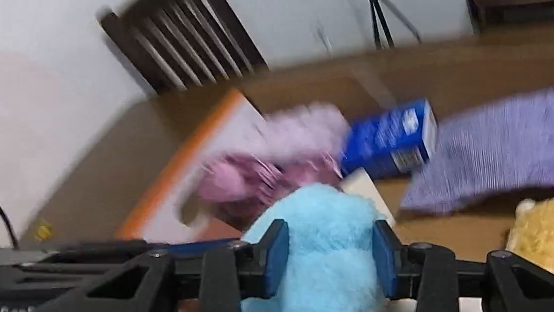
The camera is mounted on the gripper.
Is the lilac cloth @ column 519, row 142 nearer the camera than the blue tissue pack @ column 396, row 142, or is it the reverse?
the lilac cloth

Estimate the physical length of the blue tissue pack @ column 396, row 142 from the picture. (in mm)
78mm

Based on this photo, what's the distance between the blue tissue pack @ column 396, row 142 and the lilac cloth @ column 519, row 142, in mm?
90mm

